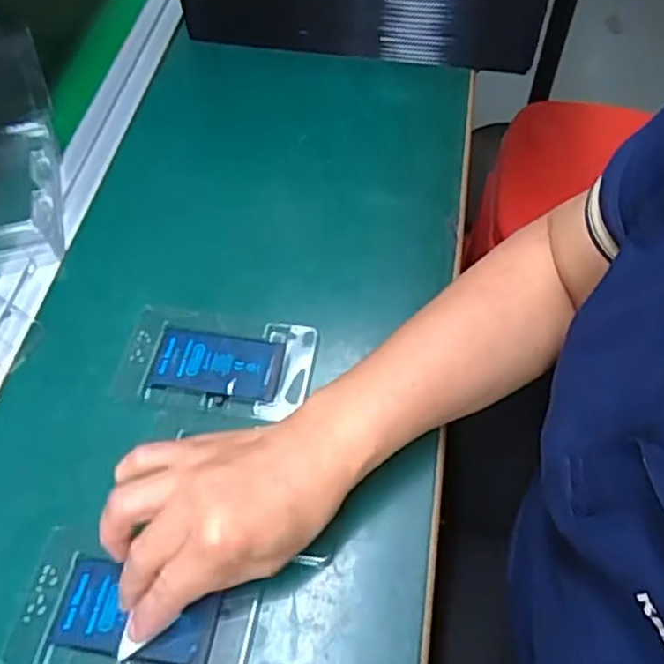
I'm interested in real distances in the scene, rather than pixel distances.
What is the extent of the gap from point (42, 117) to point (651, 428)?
54.9 cm

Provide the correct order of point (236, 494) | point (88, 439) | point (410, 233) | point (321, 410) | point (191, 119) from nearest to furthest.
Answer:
point (236, 494)
point (321, 410)
point (88, 439)
point (410, 233)
point (191, 119)

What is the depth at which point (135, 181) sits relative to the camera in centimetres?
56.4

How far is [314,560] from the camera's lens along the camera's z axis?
0.424 metres

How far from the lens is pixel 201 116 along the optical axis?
0.599 metres

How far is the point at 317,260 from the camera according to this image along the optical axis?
20.88 inches

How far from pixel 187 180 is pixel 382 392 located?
0.903 ft

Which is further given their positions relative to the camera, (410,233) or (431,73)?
(431,73)

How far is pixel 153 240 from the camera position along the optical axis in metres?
0.535

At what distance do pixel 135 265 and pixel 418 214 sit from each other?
0.731 ft

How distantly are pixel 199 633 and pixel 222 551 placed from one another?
0.265ft

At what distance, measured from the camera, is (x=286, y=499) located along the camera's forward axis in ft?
1.213

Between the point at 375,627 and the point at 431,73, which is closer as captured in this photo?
the point at 375,627

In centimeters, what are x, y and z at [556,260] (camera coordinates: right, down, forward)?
(14.2, -4.6, 42.3)

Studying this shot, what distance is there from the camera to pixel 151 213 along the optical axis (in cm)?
54.9

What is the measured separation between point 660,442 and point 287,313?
292 mm

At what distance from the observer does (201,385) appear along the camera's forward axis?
47.7 cm

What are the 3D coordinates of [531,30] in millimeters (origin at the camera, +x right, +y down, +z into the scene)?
(182, -275, 585)

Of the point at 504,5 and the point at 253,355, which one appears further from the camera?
the point at 504,5

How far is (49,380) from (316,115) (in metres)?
0.307

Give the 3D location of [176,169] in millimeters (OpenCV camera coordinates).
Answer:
(-130, -138, 573)

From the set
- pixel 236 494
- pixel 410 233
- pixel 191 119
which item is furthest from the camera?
pixel 191 119

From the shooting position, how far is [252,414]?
0.466 m
